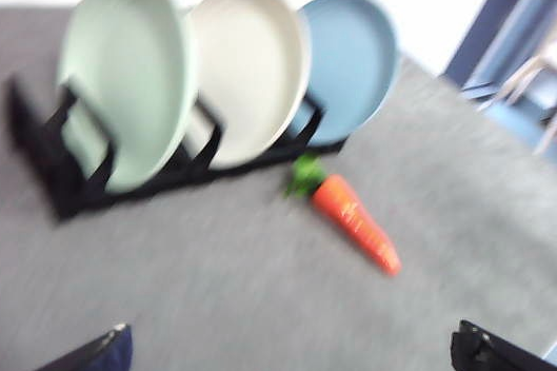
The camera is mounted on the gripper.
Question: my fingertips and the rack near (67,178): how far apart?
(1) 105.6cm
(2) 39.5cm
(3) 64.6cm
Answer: (2) 39.5cm

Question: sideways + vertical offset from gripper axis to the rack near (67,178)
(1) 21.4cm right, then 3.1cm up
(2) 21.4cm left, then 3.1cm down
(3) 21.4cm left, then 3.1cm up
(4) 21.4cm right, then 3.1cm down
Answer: (2) 21.4cm left, then 3.1cm down

